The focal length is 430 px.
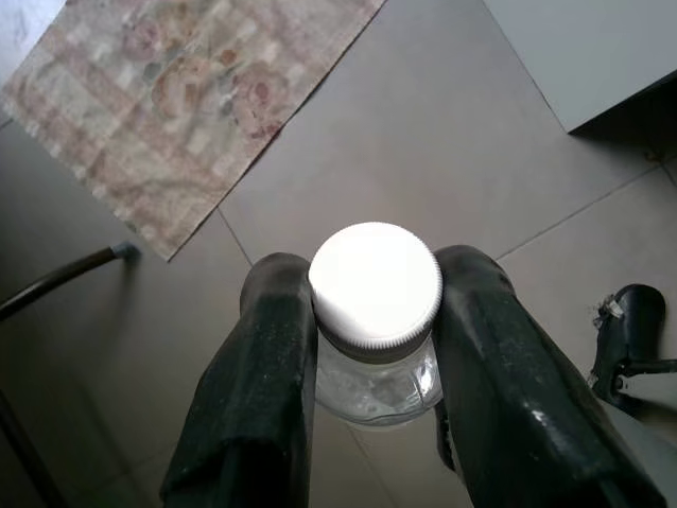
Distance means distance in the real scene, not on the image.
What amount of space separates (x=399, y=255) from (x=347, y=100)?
0.61 metres

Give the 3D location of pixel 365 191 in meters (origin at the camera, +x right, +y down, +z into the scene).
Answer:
(0.041, -0.096, 0.656)

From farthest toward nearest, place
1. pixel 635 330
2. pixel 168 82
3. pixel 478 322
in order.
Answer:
pixel 168 82
pixel 635 330
pixel 478 322

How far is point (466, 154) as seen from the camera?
2.090 ft

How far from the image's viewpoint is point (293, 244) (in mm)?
672

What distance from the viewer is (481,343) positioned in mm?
66

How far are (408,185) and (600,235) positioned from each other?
0.29m

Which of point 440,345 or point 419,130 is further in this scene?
point 419,130

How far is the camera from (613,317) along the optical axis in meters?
0.61

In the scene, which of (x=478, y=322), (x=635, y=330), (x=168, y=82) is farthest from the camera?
(x=168, y=82)

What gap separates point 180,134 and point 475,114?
45.7cm

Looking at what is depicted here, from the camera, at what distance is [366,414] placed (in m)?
0.11

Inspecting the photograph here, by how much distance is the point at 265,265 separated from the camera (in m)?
0.09

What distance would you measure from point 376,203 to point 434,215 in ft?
0.29

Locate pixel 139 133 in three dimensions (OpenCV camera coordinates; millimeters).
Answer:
(-320, -195, 690)

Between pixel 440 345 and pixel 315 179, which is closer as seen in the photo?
pixel 440 345

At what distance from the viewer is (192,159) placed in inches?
26.90

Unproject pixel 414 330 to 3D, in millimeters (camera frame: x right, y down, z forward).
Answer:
(14, 14, 79)

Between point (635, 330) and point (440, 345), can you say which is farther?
point (635, 330)

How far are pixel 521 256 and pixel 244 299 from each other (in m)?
0.62

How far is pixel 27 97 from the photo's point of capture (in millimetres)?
708

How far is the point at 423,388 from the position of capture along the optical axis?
10.6 cm

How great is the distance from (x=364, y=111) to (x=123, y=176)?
40.0cm
